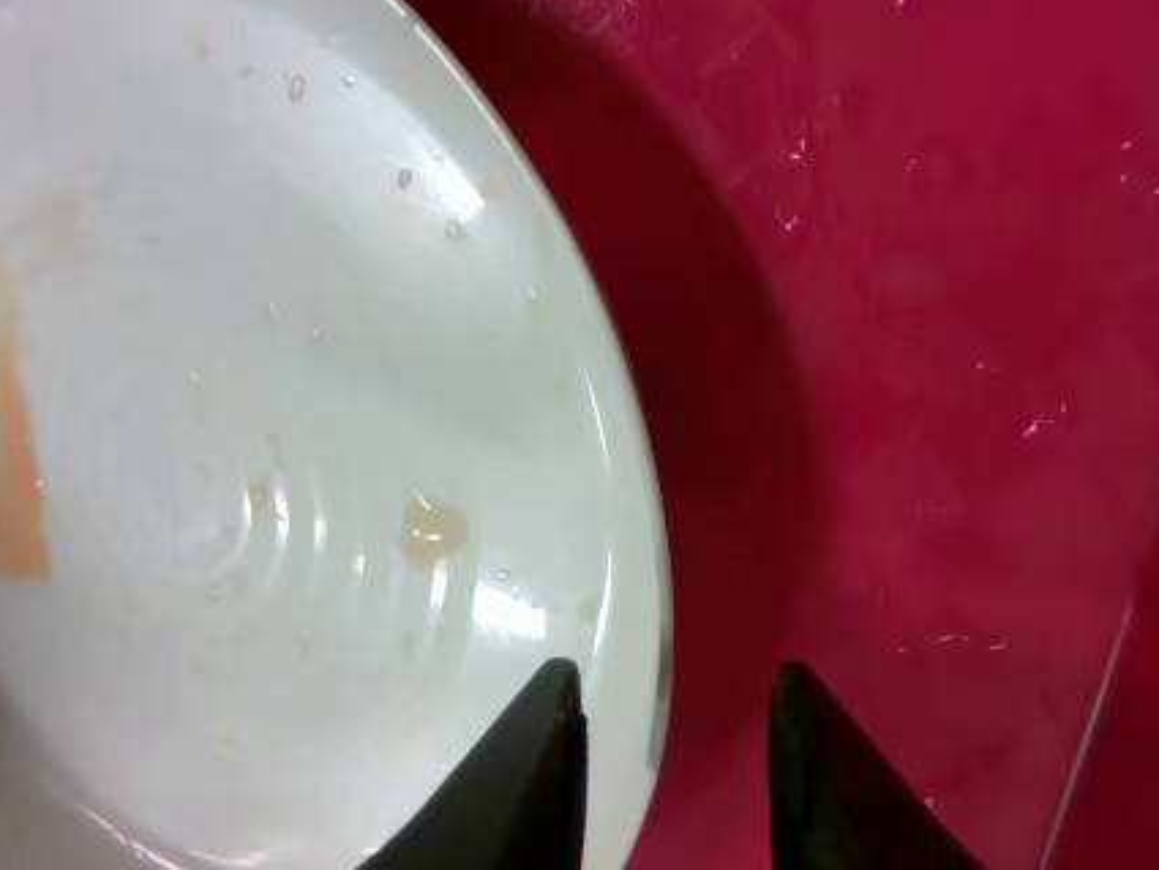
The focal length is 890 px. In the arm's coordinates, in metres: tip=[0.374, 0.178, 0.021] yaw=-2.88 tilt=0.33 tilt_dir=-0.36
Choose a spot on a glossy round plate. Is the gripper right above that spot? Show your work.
Glossy round plate: pixel (238, 503)
Spot straight below the gripper: (733, 582)
Error right in the image ≈ -0.079 m
Error up in the image ≈ 0.003 m
Image right, in the arm's axes = (cos(yaw), sin(yaw)) = (cos(-2.88), sin(-2.88)) = (-0.966, -0.259)
Image up, in the arm's axes = (-sin(yaw), cos(yaw)) = (0.259, -0.966)
Move = error right × image right + error up × image up = -0.079 × (-0.966, -0.259) + 0.003 × (0.259, -0.966) = (0.077, 0.018) m
Goal = tip + move = (0.374, 0.178) + (0.077, 0.018) = (0.451, 0.196) m
Distance to move = √(0.077² + 0.018²) = 0.079 m
Lined up (within 0.02 m)? 0.079 ≥ 0.02, so no
